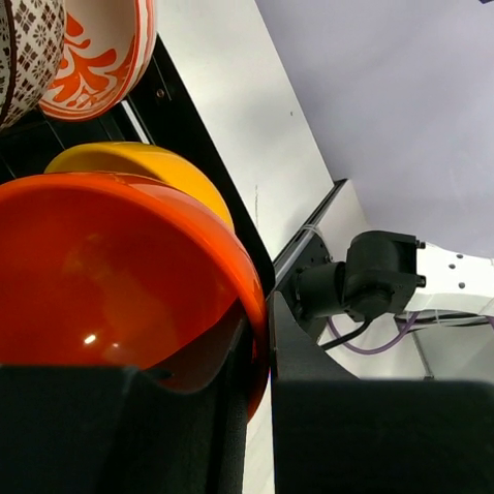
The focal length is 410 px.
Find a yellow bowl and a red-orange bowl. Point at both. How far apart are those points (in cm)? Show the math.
Yellow bowl: pixel (140, 159), depth ~ 17.6 cm
Red-orange bowl: pixel (78, 268), depth ~ 15.9 cm
Offset across the image ~ 5.0 cm
Depth offset = 17.6 - 15.9 = 1.7 cm
Straight-line distance = sqrt(offset across the image**2 + depth offset**2) = sqrt(5.0**2 + 1.7**2) = 5.3 cm
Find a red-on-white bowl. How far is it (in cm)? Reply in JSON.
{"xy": [110, 33], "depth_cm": 23.9}
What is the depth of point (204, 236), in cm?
11.1
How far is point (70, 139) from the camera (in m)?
0.268
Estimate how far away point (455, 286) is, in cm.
40.4
